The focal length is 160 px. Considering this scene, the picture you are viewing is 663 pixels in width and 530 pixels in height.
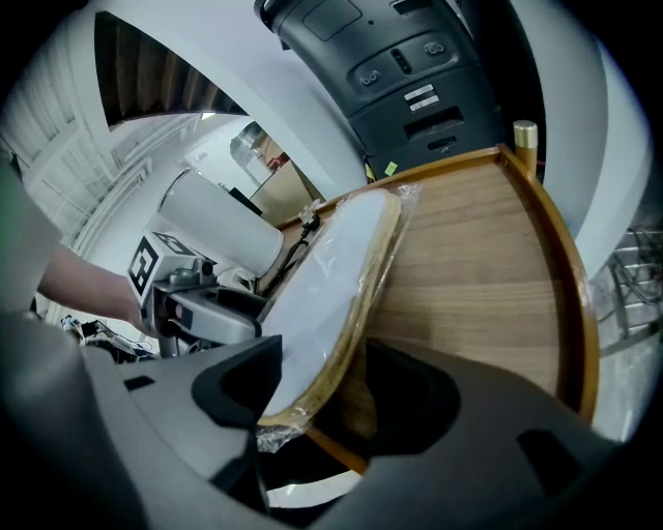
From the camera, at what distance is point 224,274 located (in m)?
0.275

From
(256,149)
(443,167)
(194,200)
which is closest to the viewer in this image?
(443,167)

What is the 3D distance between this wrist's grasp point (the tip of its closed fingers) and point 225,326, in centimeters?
7.2

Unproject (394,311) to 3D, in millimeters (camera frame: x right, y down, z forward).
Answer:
(56, 37, 116)

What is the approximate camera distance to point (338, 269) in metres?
0.147

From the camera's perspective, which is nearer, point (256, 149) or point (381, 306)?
point (381, 306)

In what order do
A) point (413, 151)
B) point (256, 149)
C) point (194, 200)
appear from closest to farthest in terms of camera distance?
point (194, 200) → point (413, 151) → point (256, 149)

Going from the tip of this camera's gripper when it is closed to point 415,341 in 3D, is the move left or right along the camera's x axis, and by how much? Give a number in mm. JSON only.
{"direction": "right", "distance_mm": 71}

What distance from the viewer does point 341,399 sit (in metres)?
0.097

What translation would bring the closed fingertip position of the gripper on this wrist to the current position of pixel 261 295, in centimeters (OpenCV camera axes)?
(-10.5, 0.3, 16.2)

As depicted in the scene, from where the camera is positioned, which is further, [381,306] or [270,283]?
[270,283]

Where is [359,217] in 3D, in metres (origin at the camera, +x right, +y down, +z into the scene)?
(0.041, -0.053, 0.172)

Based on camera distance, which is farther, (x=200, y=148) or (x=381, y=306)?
(x=200, y=148)

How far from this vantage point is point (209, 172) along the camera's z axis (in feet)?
7.910

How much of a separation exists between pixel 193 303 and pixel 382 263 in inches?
7.01

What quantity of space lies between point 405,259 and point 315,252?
3.97 inches

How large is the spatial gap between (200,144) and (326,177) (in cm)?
360.0

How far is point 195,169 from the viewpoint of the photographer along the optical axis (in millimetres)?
2222

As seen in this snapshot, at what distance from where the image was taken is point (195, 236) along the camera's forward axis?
244mm

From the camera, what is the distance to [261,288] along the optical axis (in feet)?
1.014

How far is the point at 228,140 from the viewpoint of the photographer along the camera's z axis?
2523 millimetres

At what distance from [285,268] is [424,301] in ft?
0.697

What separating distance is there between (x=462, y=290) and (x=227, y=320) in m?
0.178

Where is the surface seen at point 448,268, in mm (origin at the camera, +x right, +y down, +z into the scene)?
(95, 3, 102)

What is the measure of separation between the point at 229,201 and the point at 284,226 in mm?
144

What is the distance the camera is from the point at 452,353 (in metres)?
0.074

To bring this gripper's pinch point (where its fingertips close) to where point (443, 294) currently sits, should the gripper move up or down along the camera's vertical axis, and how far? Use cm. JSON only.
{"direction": "up", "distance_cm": 3.1}
